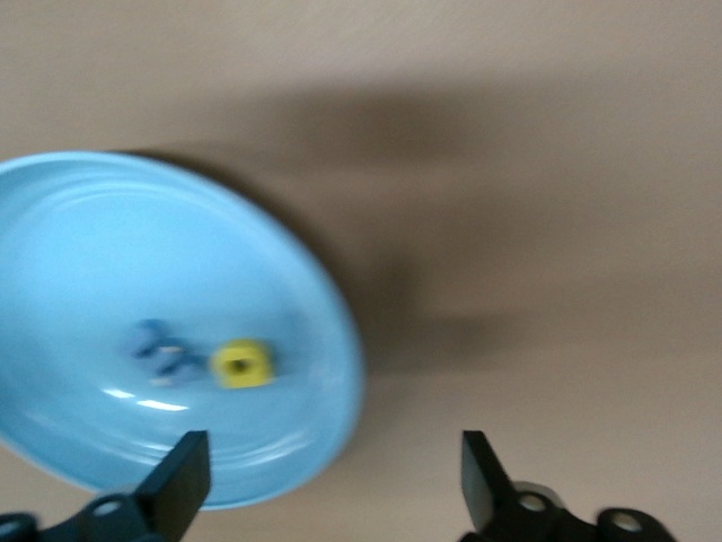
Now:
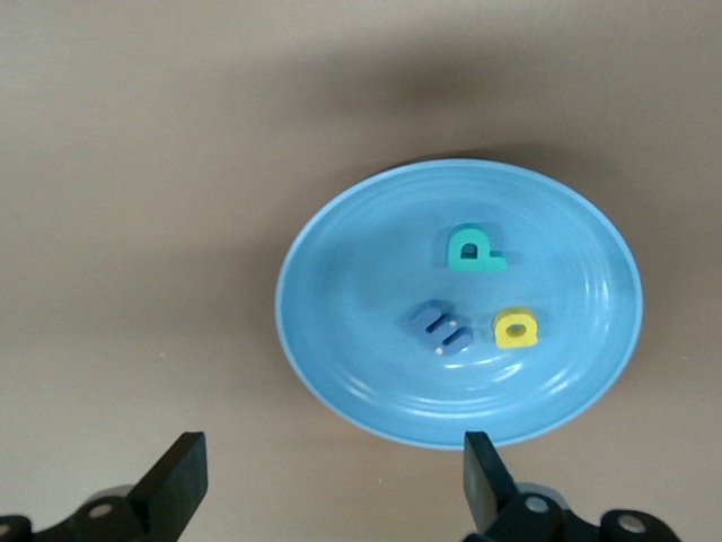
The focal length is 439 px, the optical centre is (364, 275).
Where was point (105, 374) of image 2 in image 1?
out of view
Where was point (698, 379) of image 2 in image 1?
[469, 426]
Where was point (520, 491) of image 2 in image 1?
on the gripper
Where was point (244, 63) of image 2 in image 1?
out of view
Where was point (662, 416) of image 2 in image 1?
[442, 467]
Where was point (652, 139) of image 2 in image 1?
[349, 147]
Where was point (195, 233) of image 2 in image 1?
out of view
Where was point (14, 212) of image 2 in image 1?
out of view
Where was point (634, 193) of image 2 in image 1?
[346, 210]
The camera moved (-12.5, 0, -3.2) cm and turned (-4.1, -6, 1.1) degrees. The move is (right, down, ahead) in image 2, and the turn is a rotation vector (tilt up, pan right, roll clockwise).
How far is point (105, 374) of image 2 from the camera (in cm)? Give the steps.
Match in image 1: out of view, so can't triangulate
Depth by eye ≈ 33.9 cm
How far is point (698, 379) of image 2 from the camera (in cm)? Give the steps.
Match in image 1: (469, 426)
Lens distortion: small
Without the rotation = (469, 426) rotated by (4.1, 6, -1.1) degrees = (519, 393)
Shift in x = 519 - 698 = -179 px
Pixels from centre = 519 - 364 = 155 px
Depth = (focal length * move right - pixels from centre * move ahead) / shift = (439 * (-12.5) - 155 * (-3.2)) / (-179) = (-5487.5 - (-496)) / (-179) = -4991.5 / (-179) = 27.9 cm
